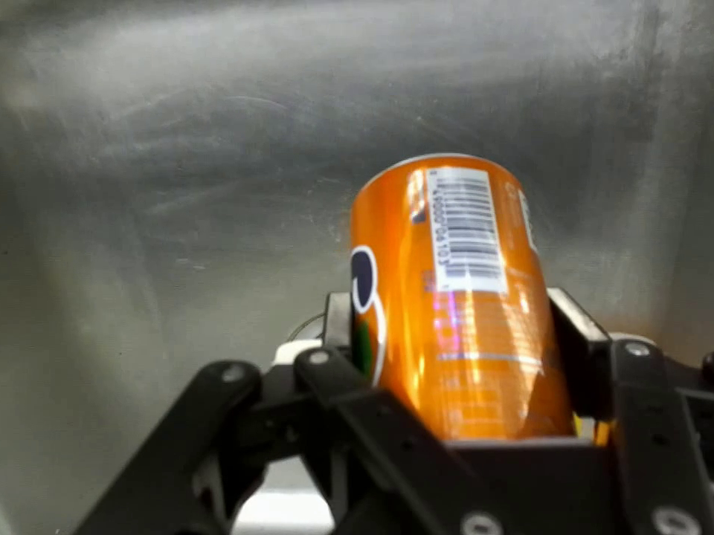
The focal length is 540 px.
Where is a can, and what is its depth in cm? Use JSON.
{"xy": [453, 297], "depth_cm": 13.6}
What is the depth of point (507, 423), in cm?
12.1
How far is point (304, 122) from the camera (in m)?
0.290
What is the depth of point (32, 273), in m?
0.307
